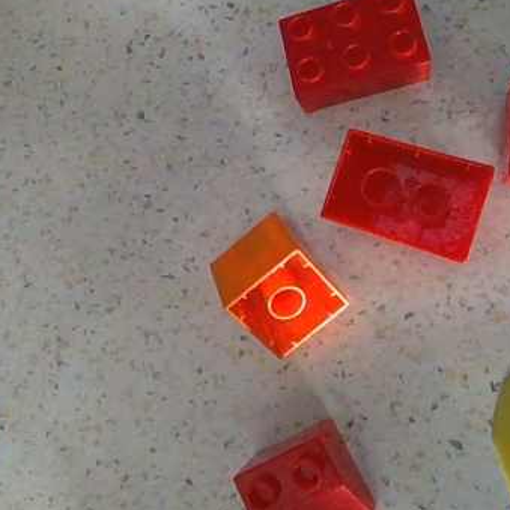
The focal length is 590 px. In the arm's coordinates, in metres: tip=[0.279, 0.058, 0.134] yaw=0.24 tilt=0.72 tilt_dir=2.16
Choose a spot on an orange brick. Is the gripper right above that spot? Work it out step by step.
Orange brick: pixel (270, 285)
Spot straight below the gripper: (338, 350)
Offset right in the image ≈ -0.018 m
Offset up in the image ≈ 0.023 m
Image right, in the arm's axes = (cos(yaw), sin(yaw)) = (cos(0.24), sin(0.24)) = (0.971, 0.238)
Image up, in the arm's axes = (-sin(yaw), cos(yaw)) = (-0.238, 0.971)
Move = offset right · image right + offset up · image up = -0.018 · (0.971, 0.238) + 0.023 · (-0.238, 0.971) = (-0.023, 0.018) m
Goal = tip + move = (0.279, 0.058) + (-0.023, 0.018) = (0.256, 0.076) m
Distance to move = √((-0.023)² + 0.018²) = 0.029 m
Lined up (within 0.02 m)? 0.029 ≥ 0.02, so no
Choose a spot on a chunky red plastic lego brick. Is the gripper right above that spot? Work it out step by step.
Chunky red plastic lego brick: pixel (411, 194)
Spot straight below the gripper: (338, 350)
Offset right in the image ≈ 0.029 m
Offset up in the image ≈ 0.051 m
Image right, in the arm's axes = (cos(yaw), sin(yaw)) = (cos(0.24), sin(0.24)) = (0.971, 0.238)
Image up, in the arm's axes = (-sin(yaw), cos(yaw)) = (-0.238, 0.971)
Move = offset right · image right + offset up · image up = 0.029 · (0.971, 0.238) + 0.051 · (-0.238, 0.971) = (0.016, 0.056) m
Goal = tip + move = (0.279, 0.058) + (0.016, 0.056) = (0.295, 0.114) m
Distance to move = √(0.016² + 0.056²) = 0.058 m
Lined up (within 0.02 m)? 0.058 ≥ 0.02, so no
